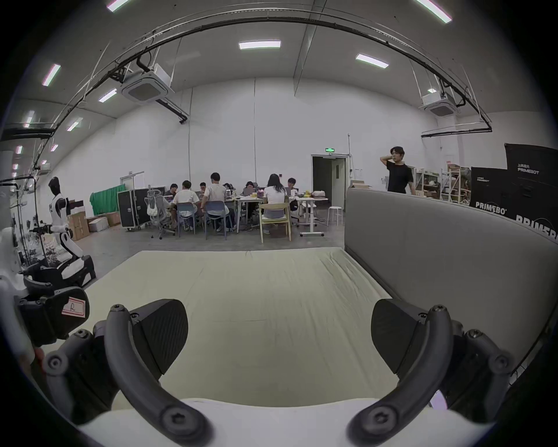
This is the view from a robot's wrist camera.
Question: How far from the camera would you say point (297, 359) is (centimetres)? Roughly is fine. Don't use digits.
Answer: forty-three centimetres

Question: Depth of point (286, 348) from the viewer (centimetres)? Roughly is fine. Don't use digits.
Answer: forty-eight centimetres

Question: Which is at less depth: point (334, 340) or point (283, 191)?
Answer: point (334, 340)

